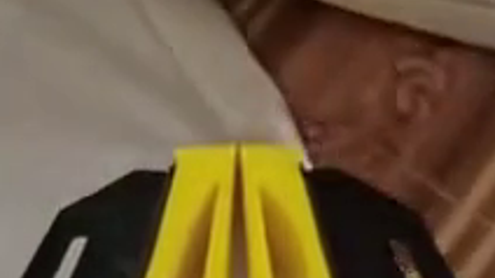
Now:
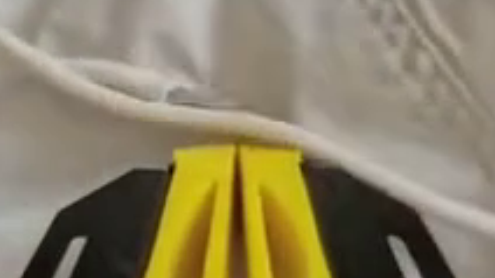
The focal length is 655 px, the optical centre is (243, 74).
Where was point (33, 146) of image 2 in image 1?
out of view
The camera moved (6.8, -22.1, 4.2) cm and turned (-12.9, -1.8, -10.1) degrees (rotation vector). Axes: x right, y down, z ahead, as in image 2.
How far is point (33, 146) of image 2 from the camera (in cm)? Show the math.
In image 1: out of view, so can't triangulate
Estimated depth: about 21.0 cm
